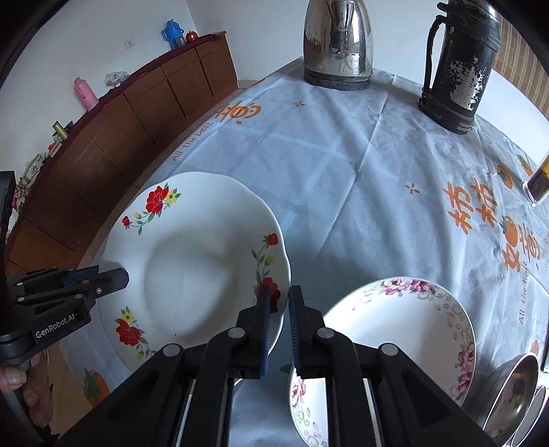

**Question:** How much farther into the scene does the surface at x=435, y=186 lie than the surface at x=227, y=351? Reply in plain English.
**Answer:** Roughly 16 cm farther from the camera.

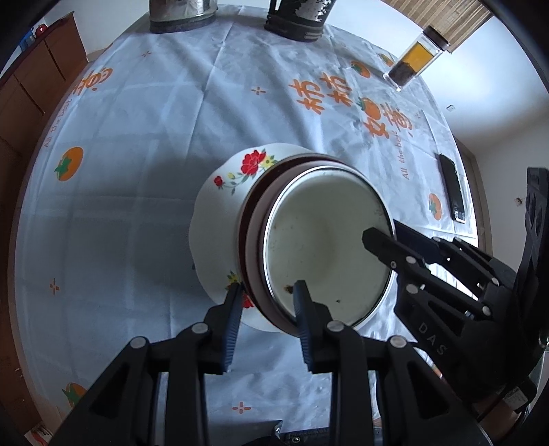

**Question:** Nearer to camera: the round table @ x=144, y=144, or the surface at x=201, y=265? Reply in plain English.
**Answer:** That's the surface at x=201, y=265.

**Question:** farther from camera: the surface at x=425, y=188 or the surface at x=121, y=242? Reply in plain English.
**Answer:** I think the surface at x=425, y=188.

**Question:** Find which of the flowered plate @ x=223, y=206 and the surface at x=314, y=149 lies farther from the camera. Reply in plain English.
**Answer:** The surface at x=314, y=149 is the more distant one.

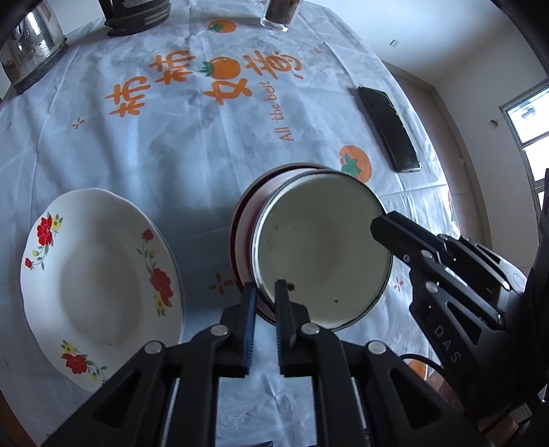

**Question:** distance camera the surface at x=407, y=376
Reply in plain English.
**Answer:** Somewhere near 5 cm.

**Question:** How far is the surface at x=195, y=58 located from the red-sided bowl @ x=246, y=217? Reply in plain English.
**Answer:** Roughly 28 cm in a straight line.

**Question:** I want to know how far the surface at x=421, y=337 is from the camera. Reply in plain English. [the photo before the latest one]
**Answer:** The depth is 7 cm.

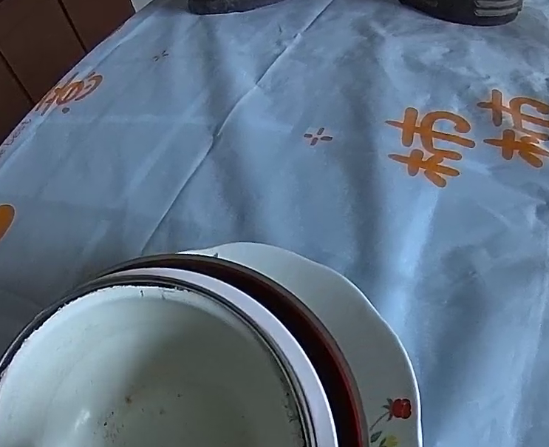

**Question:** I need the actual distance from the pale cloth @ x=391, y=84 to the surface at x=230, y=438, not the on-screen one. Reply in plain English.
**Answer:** Just about 31 cm.

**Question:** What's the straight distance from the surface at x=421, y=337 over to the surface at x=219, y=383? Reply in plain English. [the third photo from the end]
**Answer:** Looks like 21 cm.

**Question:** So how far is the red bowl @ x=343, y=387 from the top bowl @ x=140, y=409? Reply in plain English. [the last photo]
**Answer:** It comes to 8 cm.

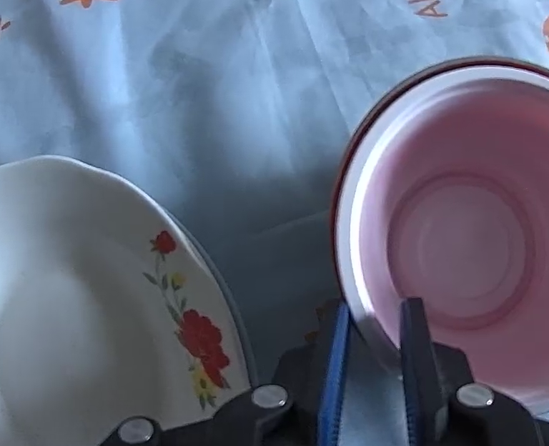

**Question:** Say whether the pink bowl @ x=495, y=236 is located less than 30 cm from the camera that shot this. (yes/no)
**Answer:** yes

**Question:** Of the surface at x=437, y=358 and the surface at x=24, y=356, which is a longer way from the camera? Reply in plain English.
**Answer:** The surface at x=24, y=356 sits farther back.

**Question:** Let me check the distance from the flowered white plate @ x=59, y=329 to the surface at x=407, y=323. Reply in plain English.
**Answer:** Best guess: 16 cm.

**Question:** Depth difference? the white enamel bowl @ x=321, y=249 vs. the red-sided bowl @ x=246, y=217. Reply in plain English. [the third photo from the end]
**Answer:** 4 cm behind.

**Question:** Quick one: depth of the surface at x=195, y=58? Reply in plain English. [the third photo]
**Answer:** It's roughly 23 cm from the lens.

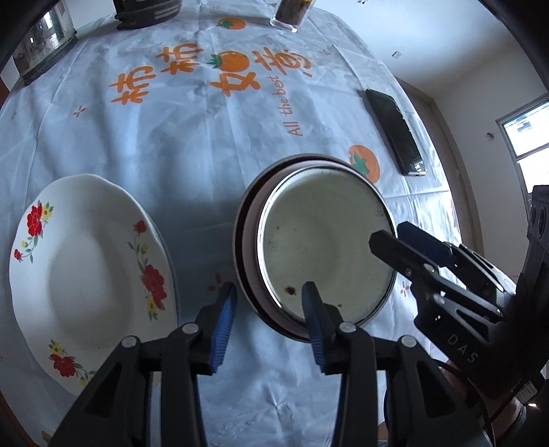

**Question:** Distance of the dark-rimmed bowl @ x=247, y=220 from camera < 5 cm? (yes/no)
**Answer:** no

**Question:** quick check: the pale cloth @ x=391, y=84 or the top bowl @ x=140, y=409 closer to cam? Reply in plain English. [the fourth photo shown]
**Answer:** It looks like the top bowl is nearer.

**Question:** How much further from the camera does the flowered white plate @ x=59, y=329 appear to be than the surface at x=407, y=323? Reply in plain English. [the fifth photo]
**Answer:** Just about 8 cm.

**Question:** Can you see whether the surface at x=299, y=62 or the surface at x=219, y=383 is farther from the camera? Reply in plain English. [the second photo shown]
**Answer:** Looks like the surface at x=299, y=62.

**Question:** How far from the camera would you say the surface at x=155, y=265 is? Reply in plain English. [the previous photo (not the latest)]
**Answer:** 16 cm or so.

